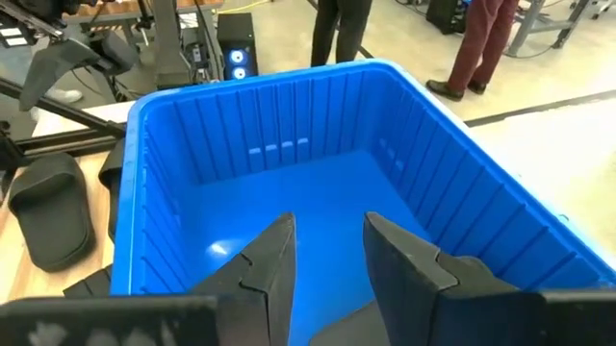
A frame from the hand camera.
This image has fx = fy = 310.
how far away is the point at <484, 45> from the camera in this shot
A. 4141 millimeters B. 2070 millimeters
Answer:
B. 2070 millimeters
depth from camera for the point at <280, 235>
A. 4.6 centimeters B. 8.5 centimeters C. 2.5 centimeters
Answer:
B. 8.5 centimeters
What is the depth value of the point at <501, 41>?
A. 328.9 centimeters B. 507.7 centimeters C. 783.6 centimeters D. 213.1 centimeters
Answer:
D. 213.1 centimeters
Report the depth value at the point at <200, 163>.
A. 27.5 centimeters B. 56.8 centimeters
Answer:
B. 56.8 centimeters
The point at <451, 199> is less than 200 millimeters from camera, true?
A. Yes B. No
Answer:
B. No
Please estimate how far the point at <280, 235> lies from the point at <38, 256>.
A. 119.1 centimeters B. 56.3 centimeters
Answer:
B. 56.3 centimeters
